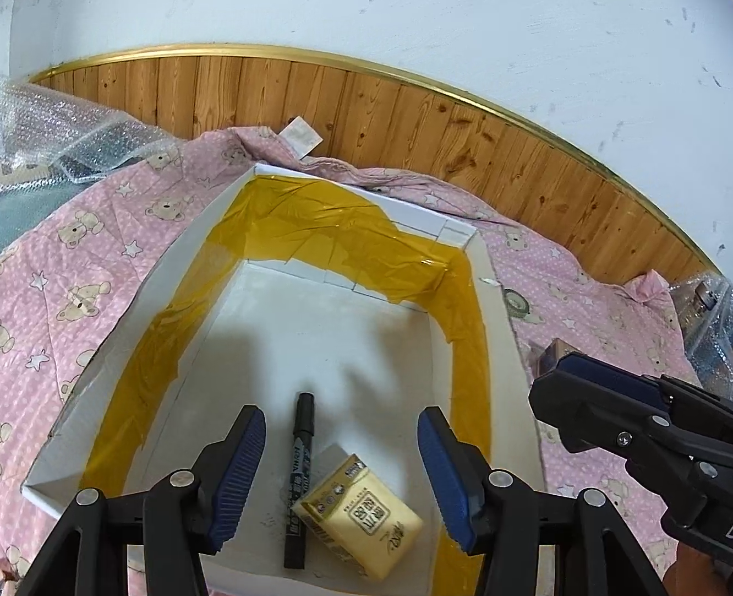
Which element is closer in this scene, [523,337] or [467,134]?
[523,337]

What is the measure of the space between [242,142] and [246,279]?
323mm

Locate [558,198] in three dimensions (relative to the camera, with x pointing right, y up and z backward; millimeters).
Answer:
(367, 195, -551)

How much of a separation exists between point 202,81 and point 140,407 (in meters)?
0.58

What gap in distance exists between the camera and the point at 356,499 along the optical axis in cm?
18.4

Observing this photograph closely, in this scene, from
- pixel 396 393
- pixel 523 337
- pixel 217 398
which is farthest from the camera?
pixel 523 337

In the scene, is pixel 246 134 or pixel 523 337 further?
pixel 246 134

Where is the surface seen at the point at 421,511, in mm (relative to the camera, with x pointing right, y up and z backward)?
(45, -160, -217)

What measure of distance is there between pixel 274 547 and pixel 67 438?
0.490 ft

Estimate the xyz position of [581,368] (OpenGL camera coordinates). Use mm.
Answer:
(98, -29, -128)

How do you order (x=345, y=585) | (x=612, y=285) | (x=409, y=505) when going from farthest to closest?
(x=612, y=285)
(x=409, y=505)
(x=345, y=585)

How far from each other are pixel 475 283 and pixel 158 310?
24.2 centimetres

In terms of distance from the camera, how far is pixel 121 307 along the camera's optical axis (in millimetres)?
269

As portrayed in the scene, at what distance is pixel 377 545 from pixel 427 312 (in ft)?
0.86

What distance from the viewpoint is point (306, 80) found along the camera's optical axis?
18.78 inches

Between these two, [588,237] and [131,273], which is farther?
[588,237]

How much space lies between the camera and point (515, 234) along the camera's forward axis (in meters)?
0.56

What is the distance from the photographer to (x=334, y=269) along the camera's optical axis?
362 millimetres

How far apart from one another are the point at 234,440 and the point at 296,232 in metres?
0.27

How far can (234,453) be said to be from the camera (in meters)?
0.08

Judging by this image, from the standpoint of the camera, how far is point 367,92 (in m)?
0.49

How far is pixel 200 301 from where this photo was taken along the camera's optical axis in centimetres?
25.0

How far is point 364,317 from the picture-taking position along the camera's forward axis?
354 millimetres
